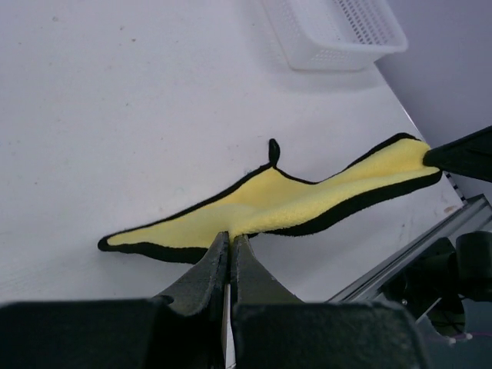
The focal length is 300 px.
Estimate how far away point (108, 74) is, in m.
0.433
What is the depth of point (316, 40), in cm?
48.2
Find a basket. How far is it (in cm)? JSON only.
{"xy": [337, 34], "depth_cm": 69.1}
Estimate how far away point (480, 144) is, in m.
0.261
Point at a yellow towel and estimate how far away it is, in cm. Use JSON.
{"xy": [255, 201], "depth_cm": 44.1}
